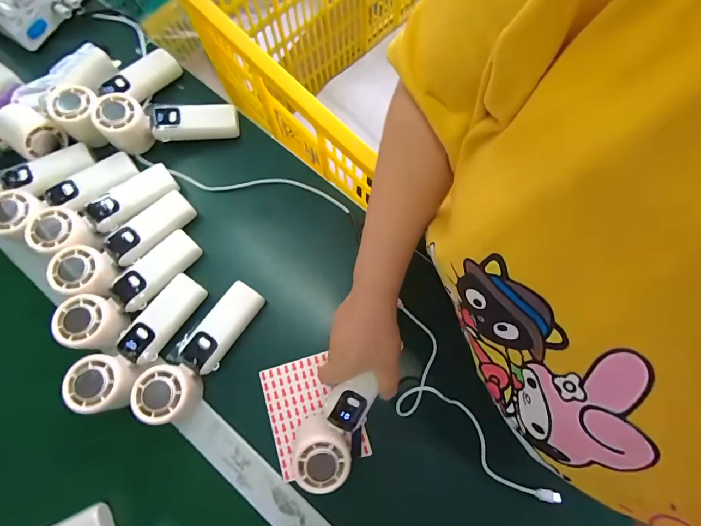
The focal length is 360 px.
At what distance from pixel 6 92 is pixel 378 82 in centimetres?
68.7

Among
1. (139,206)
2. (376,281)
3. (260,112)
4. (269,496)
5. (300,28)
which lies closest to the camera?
(376,281)

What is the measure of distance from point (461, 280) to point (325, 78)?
0.781 meters

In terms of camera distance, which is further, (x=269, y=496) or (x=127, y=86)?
(x=127, y=86)

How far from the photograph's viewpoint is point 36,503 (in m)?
0.400

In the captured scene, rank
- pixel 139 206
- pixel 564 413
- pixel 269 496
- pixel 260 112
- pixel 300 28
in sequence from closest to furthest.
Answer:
pixel 564 413 → pixel 269 496 → pixel 139 206 → pixel 260 112 → pixel 300 28

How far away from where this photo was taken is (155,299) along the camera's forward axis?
1.347 feet

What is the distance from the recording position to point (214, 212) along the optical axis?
46.4cm

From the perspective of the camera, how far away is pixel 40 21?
1.619 ft

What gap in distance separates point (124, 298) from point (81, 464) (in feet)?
0.719

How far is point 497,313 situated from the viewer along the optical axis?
0.675 feet

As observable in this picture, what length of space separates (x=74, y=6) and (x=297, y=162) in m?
0.402

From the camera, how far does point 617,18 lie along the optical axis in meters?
0.126

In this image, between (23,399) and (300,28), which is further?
(300,28)

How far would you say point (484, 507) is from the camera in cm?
47.7

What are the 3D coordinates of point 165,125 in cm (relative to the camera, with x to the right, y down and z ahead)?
(-23.6, -17.5, 45.3)

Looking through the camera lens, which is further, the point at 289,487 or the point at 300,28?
the point at 300,28

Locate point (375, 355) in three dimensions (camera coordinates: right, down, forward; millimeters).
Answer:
(23, 87, 336)

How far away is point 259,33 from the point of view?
624 mm

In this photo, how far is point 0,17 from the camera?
45.1cm

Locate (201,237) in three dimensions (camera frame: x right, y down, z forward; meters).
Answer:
(-0.190, -0.033, 0.455)

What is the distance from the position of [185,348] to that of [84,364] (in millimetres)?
98

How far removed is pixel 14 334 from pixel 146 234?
248mm
